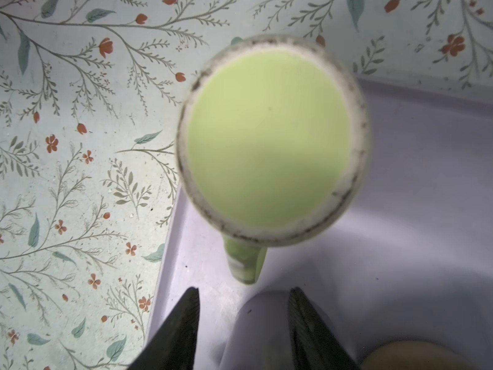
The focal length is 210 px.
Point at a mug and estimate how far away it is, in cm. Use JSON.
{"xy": [272, 153], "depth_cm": 6.2}
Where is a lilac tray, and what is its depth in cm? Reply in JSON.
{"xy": [428, 265], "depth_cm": 14.4}
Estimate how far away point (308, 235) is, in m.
0.060
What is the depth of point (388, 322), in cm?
15.1
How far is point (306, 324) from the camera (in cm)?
7.0
